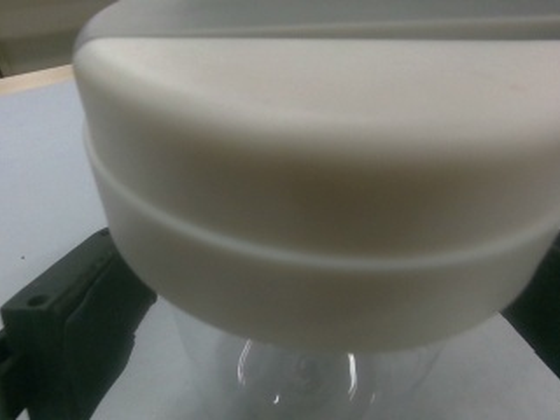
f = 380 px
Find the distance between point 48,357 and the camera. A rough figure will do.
2 inches
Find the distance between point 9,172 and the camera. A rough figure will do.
9 inches
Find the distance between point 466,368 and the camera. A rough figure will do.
5 inches
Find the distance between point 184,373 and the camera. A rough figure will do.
5 inches
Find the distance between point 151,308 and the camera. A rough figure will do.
6 inches
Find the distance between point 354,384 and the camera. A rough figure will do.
5 inches
